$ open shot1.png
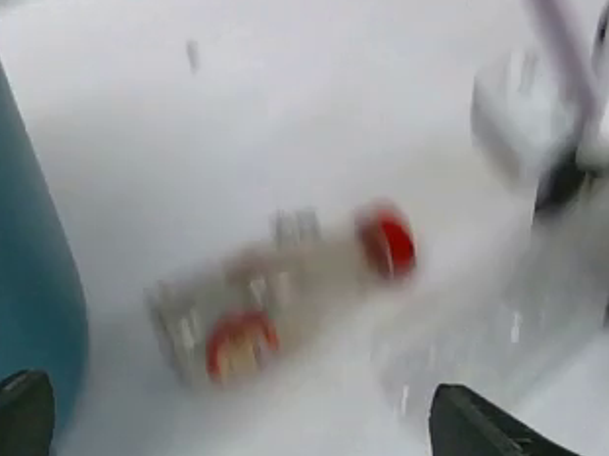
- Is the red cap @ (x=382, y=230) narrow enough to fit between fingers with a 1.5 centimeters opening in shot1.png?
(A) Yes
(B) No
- B
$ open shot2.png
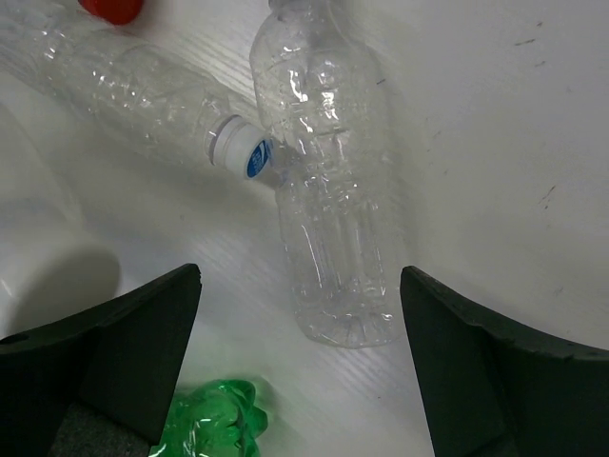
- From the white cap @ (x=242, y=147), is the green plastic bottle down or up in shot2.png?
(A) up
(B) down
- B
